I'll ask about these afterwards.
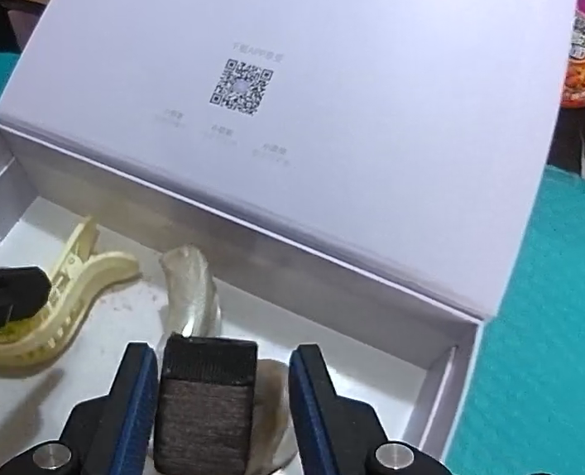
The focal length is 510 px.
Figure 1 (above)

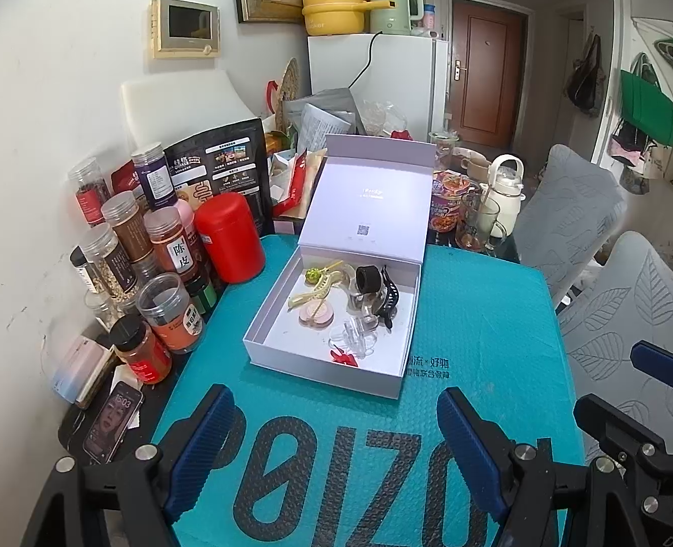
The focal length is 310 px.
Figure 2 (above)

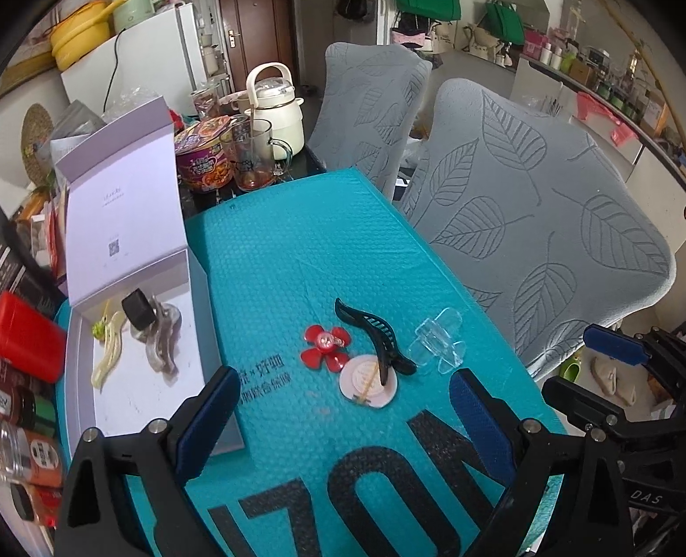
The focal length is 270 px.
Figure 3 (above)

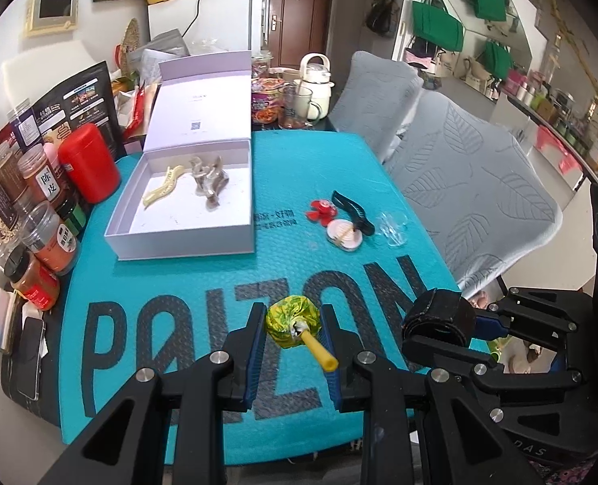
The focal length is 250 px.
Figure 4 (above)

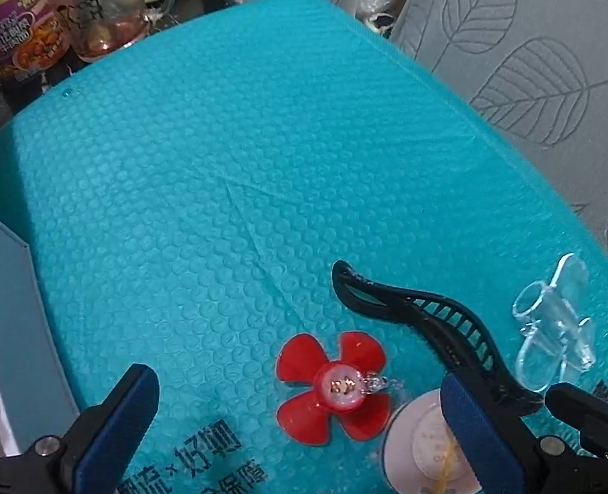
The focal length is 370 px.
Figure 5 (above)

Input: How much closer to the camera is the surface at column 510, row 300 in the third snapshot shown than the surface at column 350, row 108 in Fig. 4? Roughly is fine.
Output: 0.52 metres
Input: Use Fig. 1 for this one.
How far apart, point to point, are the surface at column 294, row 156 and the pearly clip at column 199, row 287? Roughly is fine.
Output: Roughly 0.06 metres
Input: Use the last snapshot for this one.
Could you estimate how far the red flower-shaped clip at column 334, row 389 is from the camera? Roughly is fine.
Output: Roughly 0.12 metres
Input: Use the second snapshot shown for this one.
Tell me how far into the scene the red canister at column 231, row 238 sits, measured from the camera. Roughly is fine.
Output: Roughly 0.51 metres
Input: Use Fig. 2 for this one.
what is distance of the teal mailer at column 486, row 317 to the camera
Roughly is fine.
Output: Roughly 0.48 metres
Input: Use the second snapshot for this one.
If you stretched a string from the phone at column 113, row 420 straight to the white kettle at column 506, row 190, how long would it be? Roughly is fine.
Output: Roughly 0.85 metres
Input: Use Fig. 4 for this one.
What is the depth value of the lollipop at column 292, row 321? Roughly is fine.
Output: Roughly 0.10 metres
